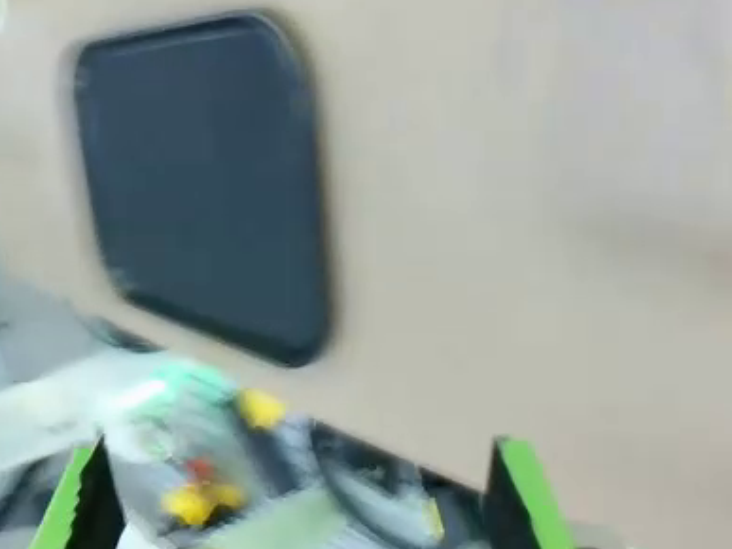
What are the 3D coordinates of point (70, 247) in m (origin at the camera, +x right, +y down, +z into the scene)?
(-0.343, -0.032, 0.748)

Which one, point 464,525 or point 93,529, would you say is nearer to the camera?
point 93,529

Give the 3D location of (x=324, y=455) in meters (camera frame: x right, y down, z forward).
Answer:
(-0.045, 0.206, 0.764)

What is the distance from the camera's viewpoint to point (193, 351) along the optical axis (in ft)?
2.062

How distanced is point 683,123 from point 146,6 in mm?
429

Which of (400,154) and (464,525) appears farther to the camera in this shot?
(464,525)

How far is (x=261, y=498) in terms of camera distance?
0.908 m

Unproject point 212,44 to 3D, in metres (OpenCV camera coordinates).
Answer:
(-0.109, -0.167, 0.469)

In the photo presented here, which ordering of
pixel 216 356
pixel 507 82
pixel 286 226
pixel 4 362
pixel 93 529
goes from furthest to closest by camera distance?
pixel 4 362 → pixel 216 356 → pixel 286 226 → pixel 507 82 → pixel 93 529

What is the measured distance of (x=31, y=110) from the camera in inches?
28.49

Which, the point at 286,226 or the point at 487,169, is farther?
the point at 286,226

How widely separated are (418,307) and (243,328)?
0.594ft

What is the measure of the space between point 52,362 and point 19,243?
2.904m

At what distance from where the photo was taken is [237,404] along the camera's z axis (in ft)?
2.791

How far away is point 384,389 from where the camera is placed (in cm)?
47.1

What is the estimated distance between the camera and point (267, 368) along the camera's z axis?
1.821 feet

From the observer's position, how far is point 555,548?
0.099m

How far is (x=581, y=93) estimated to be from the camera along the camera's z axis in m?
0.318

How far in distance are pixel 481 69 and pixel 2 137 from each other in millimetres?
719

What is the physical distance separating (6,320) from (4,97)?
3576mm

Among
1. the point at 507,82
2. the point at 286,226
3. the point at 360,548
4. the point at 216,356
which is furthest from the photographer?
the point at 360,548

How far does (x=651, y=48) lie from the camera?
288mm

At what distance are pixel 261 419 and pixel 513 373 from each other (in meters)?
0.490
